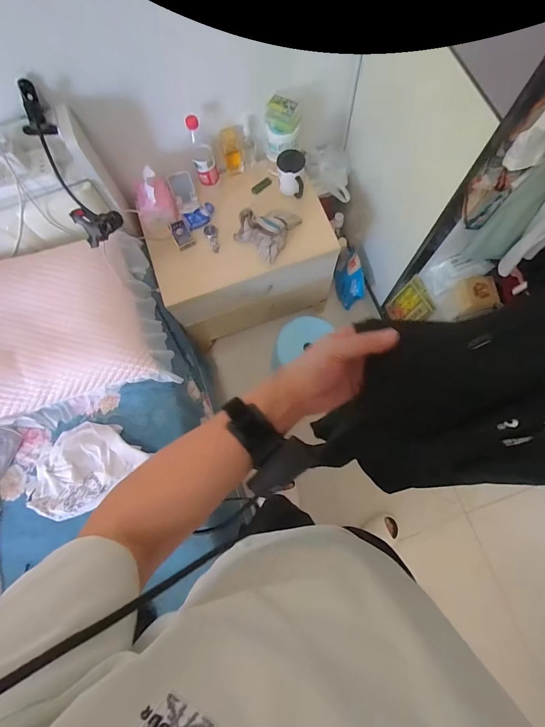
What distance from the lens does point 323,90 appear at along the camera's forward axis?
1.063m

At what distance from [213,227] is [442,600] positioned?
1.577m

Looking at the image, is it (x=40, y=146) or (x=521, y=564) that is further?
(x=521, y=564)

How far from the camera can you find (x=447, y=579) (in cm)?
130.2

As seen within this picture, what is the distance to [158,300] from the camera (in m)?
1.047

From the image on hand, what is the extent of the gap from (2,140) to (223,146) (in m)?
0.559

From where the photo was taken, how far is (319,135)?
3.774 ft

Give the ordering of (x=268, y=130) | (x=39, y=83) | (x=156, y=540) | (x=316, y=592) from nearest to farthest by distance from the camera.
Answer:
(x=316, y=592) → (x=156, y=540) → (x=39, y=83) → (x=268, y=130)

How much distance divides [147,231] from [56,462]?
0.709 meters

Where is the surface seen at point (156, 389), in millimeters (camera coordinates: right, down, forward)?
(-321, 71, 944)

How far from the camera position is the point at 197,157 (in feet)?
3.279

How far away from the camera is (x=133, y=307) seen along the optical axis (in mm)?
955

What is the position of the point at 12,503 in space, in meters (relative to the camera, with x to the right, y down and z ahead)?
(-0.690, 0.372, 0.908)

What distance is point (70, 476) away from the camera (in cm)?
88.0

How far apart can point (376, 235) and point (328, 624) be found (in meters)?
1.245

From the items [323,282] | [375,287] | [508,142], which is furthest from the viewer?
[375,287]

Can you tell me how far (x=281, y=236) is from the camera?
1.015 meters

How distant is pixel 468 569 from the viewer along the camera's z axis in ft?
4.301

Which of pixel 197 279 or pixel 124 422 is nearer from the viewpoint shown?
pixel 124 422

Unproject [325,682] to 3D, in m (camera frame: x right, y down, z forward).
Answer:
(0.030, 0.180, 0.194)

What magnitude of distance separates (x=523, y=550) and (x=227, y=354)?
1.512 metres

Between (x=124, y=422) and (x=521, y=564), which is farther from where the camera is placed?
(x=521, y=564)

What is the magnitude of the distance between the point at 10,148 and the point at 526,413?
3.541 ft
